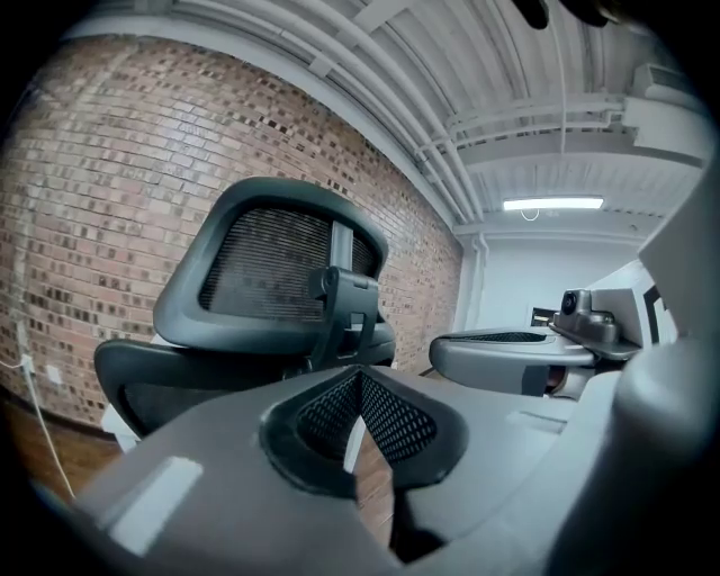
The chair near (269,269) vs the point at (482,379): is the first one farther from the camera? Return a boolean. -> True
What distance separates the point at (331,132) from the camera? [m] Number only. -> 0.958
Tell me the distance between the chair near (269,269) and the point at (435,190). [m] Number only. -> 2.566
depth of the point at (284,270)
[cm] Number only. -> 17.9
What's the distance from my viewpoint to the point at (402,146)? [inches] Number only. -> 58.4
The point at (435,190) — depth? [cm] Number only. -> 205.6
